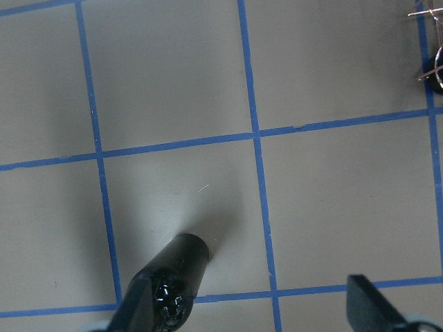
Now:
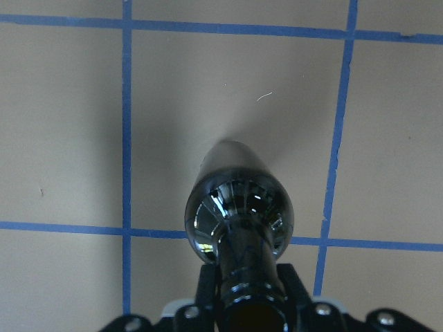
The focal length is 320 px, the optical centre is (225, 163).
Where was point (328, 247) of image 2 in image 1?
[279, 297]
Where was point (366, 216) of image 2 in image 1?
[303, 268]
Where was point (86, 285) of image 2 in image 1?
out of view
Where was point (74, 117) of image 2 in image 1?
[72, 225]
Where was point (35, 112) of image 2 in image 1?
[45, 225]
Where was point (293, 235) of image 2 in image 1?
[247, 291]
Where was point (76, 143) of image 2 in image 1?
[75, 244]
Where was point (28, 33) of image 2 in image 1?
[35, 172]
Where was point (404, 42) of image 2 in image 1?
[298, 132]
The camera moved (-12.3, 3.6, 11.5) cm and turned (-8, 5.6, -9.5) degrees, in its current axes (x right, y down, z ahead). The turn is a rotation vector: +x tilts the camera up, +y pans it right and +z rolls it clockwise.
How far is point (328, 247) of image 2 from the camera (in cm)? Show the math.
Same point in image 1: (279, 297)
Lens distortion: small
Without the rotation = (279, 297) rotated by (8, -5.6, 9.5) degrees = (228, 250)
Disparity in x = 228 - 328 = -100 px
Pixels from centre = 228 - 225 = 3 px
Depth = (focal length × move right - pixels from centre × move ahead) / disparity = (320 × (-12.3) - 3 × 11.5) / (-100) = (-3936 - 34.5) / (-100) = -3970.5 / (-100) = 39.7 cm
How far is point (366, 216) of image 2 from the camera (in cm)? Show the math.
Same point in image 1: (303, 268)
Lens distortion: small
Without the rotation = (303, 268) rotated by (8, -5.6, 9.5) degrees = (255, 227)
Disparity in x = 255 - 366 = -111 px
Pixels from centre = 255 - 225 = 30 px
Depth = (focal length × move right - pixels from centre × move ahead) / disparity = (320 × (-12.3) - 30 × 11.5) / (-111) = (-3936 - 345) / (-111) = -4281 / (-111) = 38.6 cm
